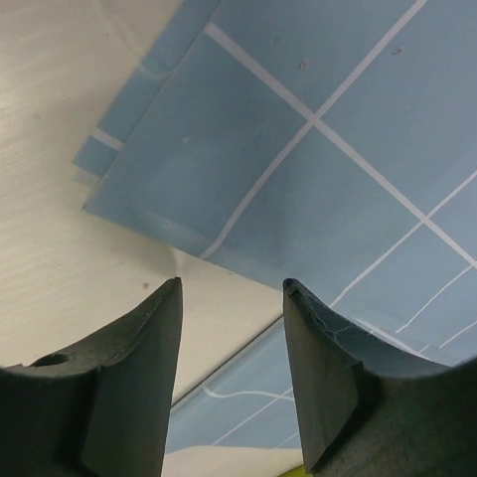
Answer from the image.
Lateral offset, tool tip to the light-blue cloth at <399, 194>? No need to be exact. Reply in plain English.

Approximately 0.07 m to the right.

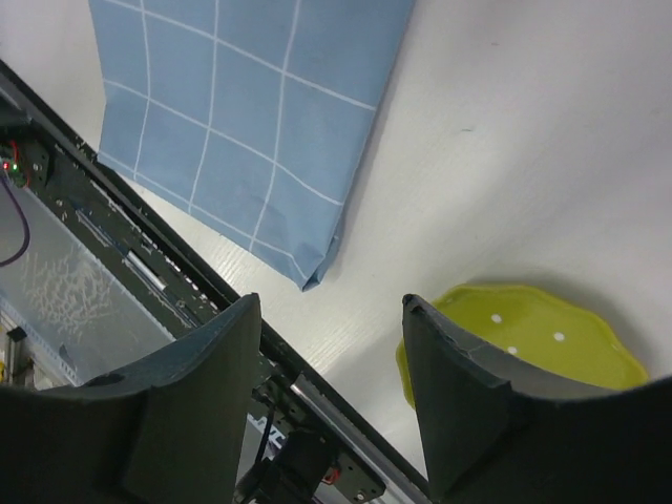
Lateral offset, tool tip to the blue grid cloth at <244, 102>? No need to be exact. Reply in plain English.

Approximately 0.08 m to the left.

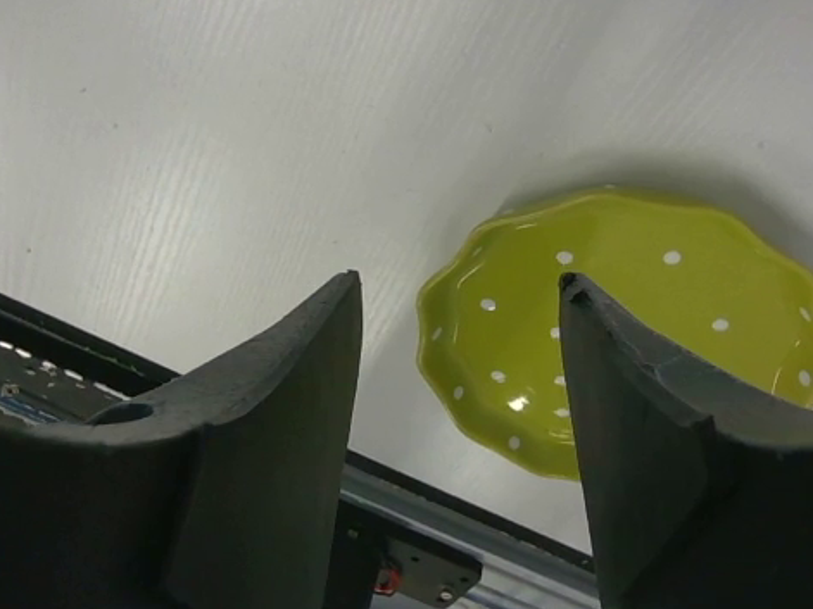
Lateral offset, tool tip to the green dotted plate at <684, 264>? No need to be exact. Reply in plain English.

Approximately 0.10 m to the right.

